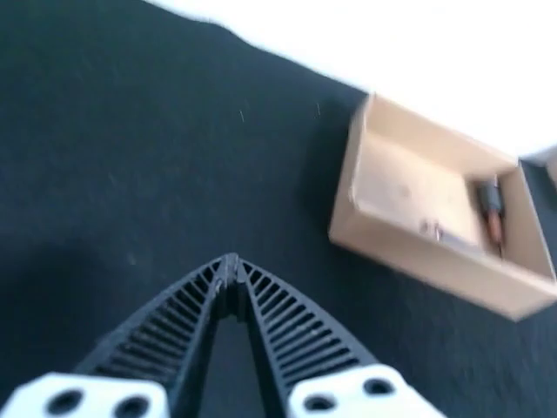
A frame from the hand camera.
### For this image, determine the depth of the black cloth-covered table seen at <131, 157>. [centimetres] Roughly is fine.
approx. 26 centimetres

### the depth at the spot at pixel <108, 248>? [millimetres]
approx. 219 millimetres

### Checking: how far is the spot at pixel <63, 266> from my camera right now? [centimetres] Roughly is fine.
approx. 21 centimetres

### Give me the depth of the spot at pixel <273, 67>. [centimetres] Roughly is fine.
approx. 38 centimetres

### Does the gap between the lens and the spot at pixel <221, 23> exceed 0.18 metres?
yes

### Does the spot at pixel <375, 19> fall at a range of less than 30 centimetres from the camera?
no

